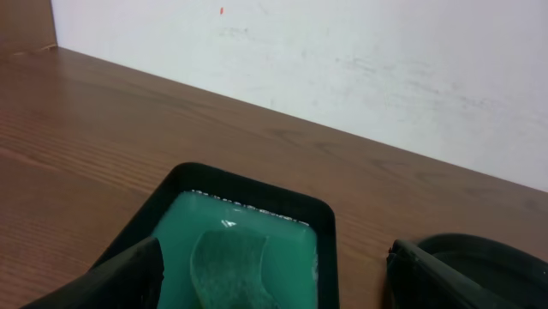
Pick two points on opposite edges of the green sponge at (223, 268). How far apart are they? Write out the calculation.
Actual span ≈ 6.3 cm
Edges: (190, 268), (260, 268)
Span in the image = 260 - 190 = 70 px
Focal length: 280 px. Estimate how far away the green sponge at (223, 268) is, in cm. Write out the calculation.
Distance from the camera = focal length * actual span / span in the image = 280 * 6.3 / 70 = 25.2 cm
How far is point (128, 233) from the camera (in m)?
0.24
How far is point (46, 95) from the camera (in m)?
0.42
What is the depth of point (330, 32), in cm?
52.9
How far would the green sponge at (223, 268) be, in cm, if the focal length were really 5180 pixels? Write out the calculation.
Distance from the camera = focal length * actual span / span in the image = 5180 * 6.3 / 70 = 466.2 cm
